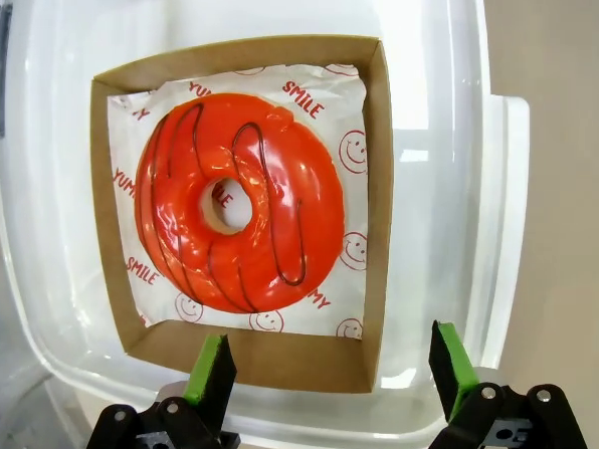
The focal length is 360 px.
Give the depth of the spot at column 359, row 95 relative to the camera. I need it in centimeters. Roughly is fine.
14 centimeters
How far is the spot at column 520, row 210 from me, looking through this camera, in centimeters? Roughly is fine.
12 centimeters
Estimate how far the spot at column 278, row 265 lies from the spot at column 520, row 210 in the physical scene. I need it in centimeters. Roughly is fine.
10 centimeters
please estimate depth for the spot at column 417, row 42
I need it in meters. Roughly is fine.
0.14 meters
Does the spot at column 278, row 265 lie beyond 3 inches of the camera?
Yes
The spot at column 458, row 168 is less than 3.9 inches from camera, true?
No
